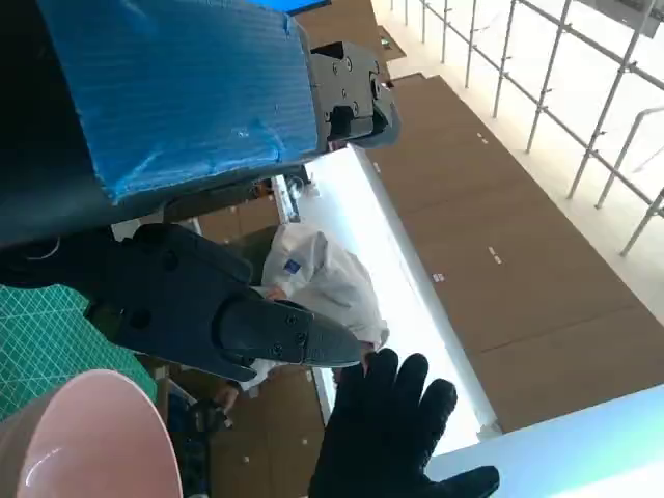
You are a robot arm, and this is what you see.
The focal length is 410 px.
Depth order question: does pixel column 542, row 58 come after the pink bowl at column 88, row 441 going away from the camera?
yes
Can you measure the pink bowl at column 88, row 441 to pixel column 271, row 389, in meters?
about 1.825 meters
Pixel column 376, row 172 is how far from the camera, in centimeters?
about 282.6 centimeters
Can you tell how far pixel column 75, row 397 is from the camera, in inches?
about 11.1 inches
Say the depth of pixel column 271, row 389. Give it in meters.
about 2.027 meters
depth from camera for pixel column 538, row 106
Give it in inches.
about 120.9 inches
